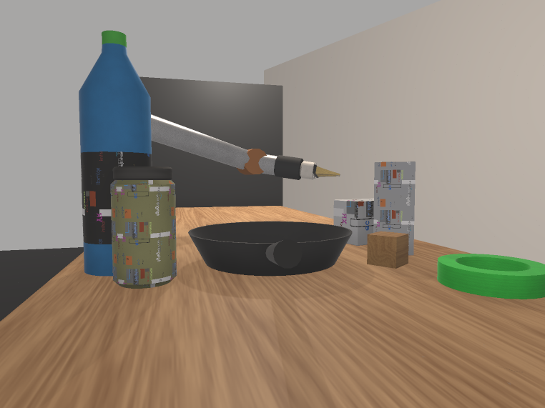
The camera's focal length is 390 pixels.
Query: Need to know how much deeper the box at <395, 198> is than the cube at <388, 249>.
(a) 8 inches
(b) 5 inches
(c) 3 inches
(d) 13 inches
Result: (c) 3 inches
Query: Need to know how much deeper the point at <382, 251> is than the point at <112, 191>.
(a) 7 inches
(b) 13 inches
(c) 4 inches
Result: (c) 4 inches
Query: Need to know how much deeper the point at <453, 271> is than the point at <432, 384>.
(a) 24 inches
(b) 41 inches
(c) 8 inches
(d) 14 inches
Result: (c) 8 inches
Query: Could you estimate how far the bottle at <109, 142> is from the camera?
(a) 19 inches
(b) 39 inches
Result: (a) 19 inches
Query: Can you tell how far the jar at <143, 226> is from the camera?
(a) 17 inches
(b) 8 inches
Result: (a) 17 inches
